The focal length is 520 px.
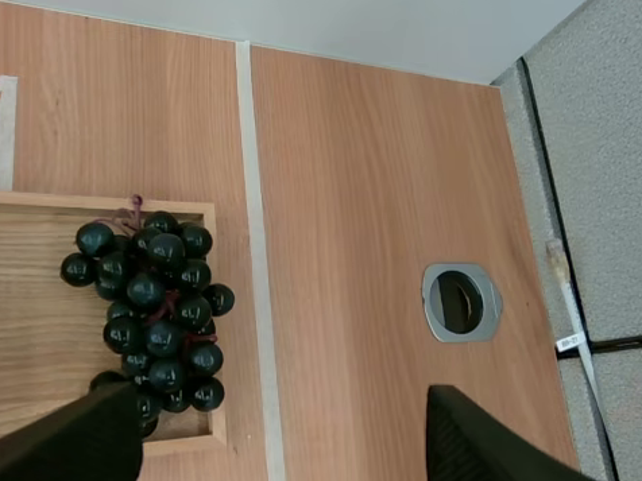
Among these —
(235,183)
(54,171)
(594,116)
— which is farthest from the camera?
(594,116)

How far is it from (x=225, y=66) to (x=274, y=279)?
0.590 feet

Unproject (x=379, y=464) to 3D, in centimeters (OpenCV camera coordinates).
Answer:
(4.3, 16.5, 37.6)

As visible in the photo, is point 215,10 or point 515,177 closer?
point 215,10

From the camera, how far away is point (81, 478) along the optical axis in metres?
0.09

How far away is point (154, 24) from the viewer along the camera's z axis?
0.42 m

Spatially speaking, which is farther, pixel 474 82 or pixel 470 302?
pixel 474 82

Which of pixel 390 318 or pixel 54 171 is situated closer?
pixel 54 171

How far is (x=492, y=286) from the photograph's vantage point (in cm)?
46.2

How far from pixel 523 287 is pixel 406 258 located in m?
0.13

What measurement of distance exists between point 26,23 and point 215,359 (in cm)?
27.9

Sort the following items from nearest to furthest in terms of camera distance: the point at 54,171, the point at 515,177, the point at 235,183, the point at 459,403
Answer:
1. the point at 459,403
2. the point at 54,171
3. the point at 235,183
4. the point at 515,177

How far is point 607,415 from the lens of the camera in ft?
1.39

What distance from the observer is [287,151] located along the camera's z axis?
1.406 feet

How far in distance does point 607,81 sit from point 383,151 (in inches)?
7.52

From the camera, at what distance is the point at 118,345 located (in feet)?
0.93

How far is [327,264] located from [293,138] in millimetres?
109

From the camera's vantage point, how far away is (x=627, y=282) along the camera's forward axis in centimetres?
40.5

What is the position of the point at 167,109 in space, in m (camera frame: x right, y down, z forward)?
(-0.115, -0.098, 0.401)

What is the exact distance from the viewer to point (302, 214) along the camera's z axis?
416 mm

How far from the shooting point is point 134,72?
40.0 centimetres

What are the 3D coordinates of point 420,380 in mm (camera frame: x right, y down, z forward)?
(79, 112, 409)
